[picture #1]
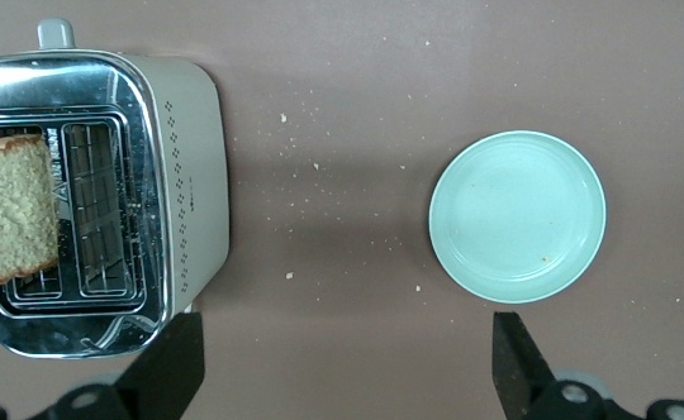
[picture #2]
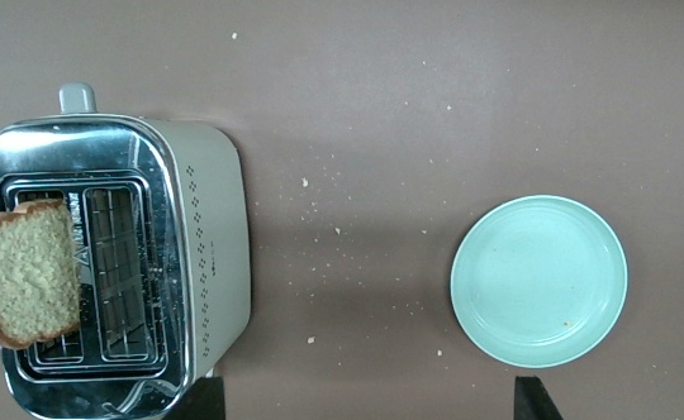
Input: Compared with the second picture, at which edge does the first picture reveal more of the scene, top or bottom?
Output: bottom
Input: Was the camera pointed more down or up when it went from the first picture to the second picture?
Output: up
